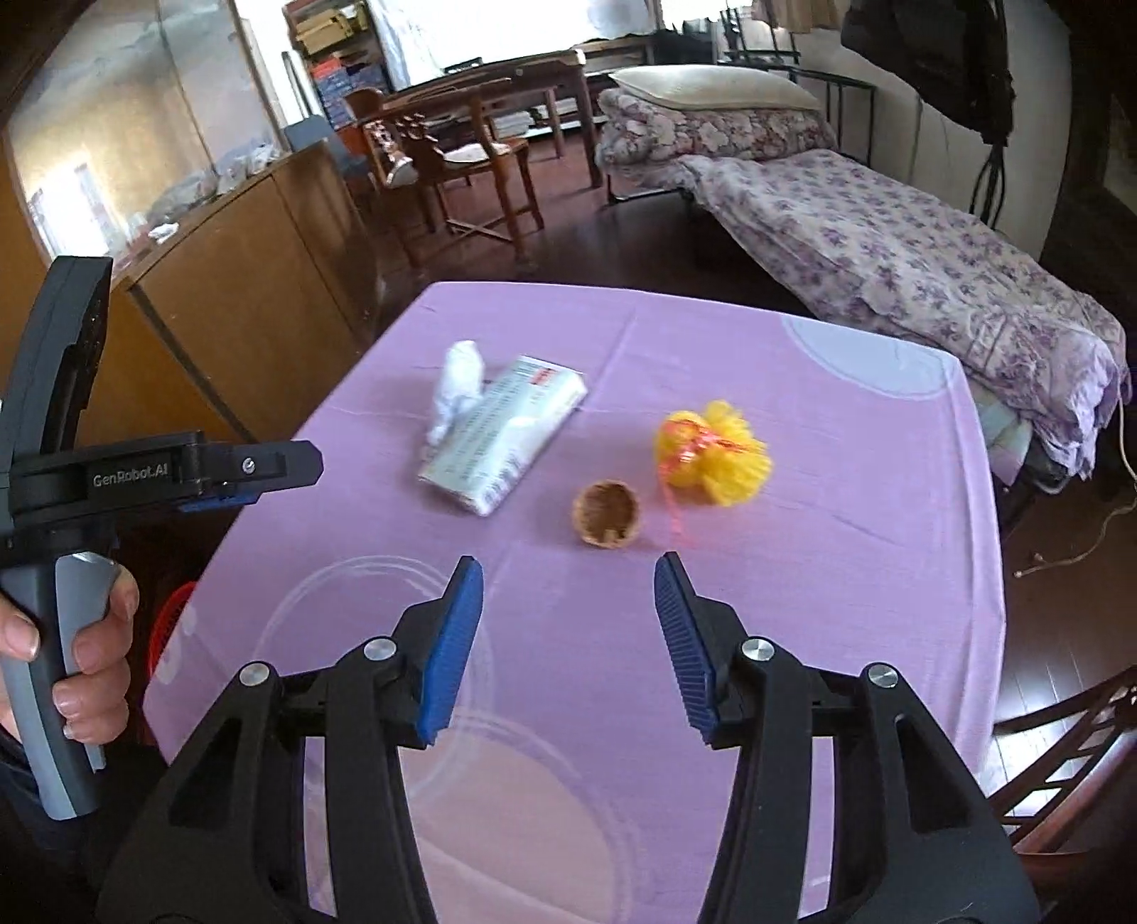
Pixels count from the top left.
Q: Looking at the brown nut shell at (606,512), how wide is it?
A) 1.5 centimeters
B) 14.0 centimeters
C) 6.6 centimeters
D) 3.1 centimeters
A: D)
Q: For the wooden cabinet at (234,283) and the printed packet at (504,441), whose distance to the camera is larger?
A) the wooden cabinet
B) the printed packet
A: A)
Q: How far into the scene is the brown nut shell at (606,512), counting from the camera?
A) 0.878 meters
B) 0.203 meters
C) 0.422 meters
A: B)
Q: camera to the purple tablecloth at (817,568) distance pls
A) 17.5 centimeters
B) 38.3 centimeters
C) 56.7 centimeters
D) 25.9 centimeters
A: A)
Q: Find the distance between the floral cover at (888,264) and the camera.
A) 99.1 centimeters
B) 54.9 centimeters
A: B)
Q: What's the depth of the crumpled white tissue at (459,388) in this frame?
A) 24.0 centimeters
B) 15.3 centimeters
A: A)
